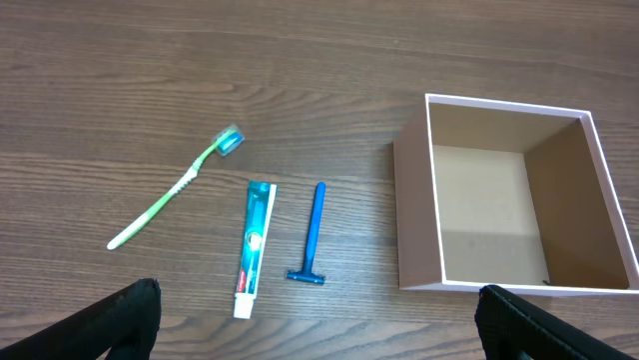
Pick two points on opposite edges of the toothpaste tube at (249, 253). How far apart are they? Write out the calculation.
Real size: about 14.4 cm
Endpoints: (237, 317), (263, 183)
Size in pixels = sqrt((263 - 237)^2 + (317 - 183)^2) = 136 px
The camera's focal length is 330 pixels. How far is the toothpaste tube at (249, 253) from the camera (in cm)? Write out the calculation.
Depth = focal length * real size / size in pixels = 330 * 14.4 / 136 = 34.9 cm
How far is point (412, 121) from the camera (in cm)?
35.6
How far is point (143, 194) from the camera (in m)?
0.361
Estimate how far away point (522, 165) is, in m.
0.432
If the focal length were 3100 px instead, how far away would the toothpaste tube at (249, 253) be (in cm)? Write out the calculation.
Depth = focal length * real size / size in pixels = 3100 * 14.4 / 136 = 328.2 cm
